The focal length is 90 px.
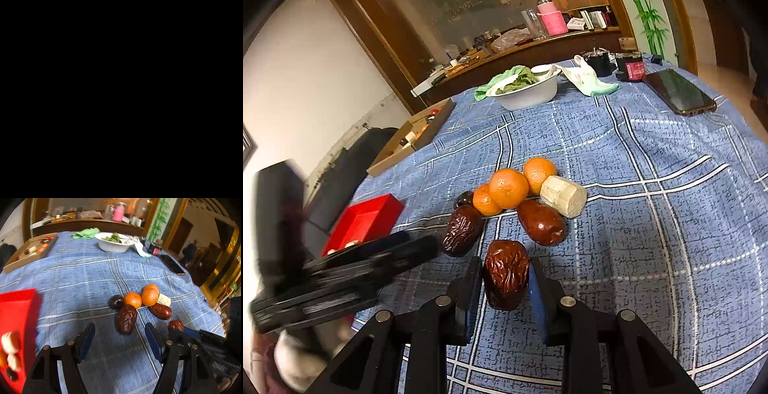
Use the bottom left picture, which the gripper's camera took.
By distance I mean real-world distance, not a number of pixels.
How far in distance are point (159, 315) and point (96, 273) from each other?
17.2 centimetres

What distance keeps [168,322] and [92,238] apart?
1.623 ft

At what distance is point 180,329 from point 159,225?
1.01 metres

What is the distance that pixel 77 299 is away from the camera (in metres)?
0.16

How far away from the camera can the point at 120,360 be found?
0.383 feet

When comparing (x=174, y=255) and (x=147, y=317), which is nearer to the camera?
(x=147, y=317)

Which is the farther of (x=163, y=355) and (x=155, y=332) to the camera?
(x=155, y=332)

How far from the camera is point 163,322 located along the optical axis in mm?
176

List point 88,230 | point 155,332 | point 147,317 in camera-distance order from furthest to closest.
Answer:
point 88,230 > point 147,317 > point 155,332

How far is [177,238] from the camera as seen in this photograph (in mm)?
2857

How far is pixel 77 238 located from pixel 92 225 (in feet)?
1.17

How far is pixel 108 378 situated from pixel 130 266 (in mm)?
261

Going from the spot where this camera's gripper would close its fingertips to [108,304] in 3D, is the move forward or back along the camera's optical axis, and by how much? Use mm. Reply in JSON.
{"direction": "forward", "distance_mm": 43}

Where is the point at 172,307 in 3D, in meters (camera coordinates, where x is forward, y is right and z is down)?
(0.209, 0.133, 0.020)

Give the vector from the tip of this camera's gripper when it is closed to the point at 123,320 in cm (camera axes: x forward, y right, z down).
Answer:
(0.6, 0.5, -0.4)

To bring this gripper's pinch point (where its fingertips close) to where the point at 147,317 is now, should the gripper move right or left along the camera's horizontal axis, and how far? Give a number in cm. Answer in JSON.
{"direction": "right", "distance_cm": 5.3}

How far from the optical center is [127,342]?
0.14 metres

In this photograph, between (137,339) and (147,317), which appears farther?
(147,317)

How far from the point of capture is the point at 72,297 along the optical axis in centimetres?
16.3

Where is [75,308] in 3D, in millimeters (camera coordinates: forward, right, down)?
(151, -80, 16)

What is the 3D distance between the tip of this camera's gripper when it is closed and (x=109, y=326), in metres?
0.03

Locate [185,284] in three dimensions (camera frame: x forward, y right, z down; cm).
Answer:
(28.6, 24.9, -5.9)

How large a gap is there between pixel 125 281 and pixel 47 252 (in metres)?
0.31

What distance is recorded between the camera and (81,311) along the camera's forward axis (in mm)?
151

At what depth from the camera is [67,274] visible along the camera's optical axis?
19.5cm

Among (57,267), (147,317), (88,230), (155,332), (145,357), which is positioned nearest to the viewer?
(155,332)

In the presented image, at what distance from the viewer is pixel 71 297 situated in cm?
16.2
